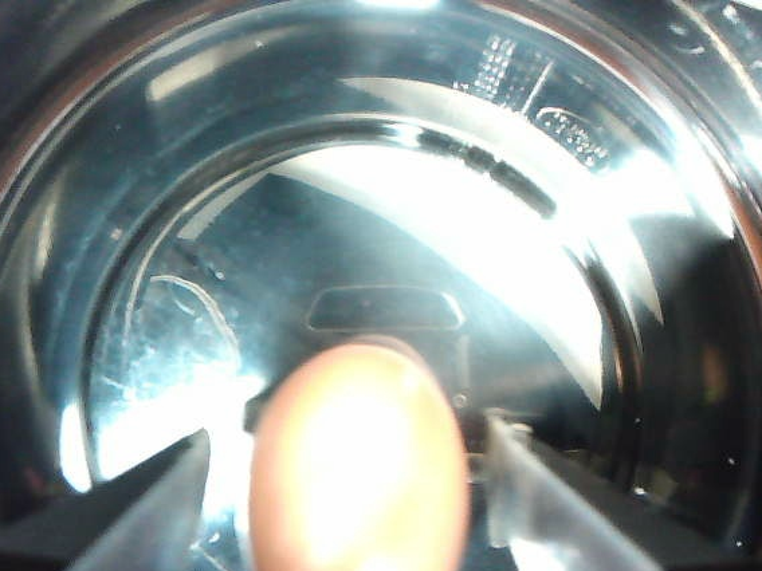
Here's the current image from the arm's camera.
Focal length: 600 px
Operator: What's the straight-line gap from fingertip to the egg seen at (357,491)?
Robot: 0.036 metres.
